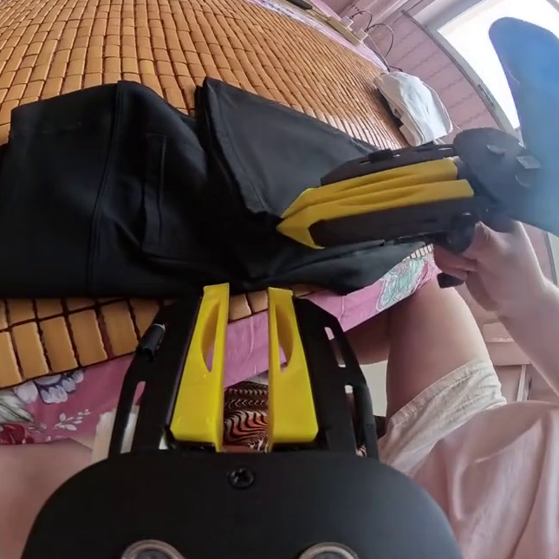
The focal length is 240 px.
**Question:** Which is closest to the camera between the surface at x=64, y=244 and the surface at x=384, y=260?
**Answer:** surface at x=64, y=244

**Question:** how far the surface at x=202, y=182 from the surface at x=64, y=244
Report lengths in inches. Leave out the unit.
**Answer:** 5.0

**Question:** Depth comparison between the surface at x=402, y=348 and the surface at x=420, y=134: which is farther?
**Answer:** surface at x=420, y=134

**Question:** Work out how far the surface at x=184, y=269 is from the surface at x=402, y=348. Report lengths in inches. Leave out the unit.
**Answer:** 17.7

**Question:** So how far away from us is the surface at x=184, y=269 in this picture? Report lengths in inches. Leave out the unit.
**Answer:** 7.2

